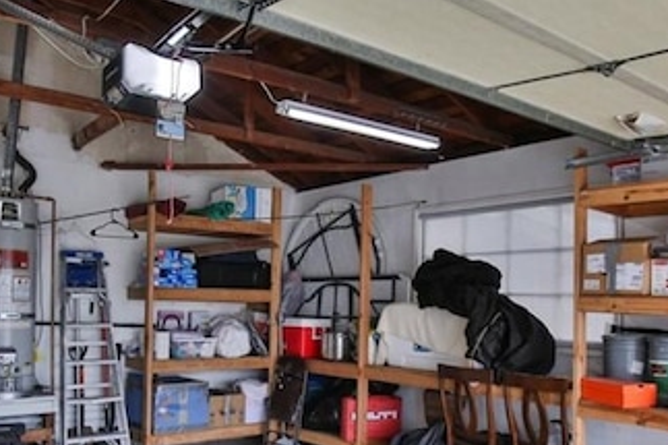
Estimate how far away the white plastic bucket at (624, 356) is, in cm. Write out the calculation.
Endpoints: (624, 332), (624, 380)
Physical size ≈ 29.4 cm
Size in pixels = 380 - 332 = 48 px
Focal length ≈ 640 px
Distance = focal length · physical size / size in pixels = 640 · 29.4 / 48 = 392.0 cm
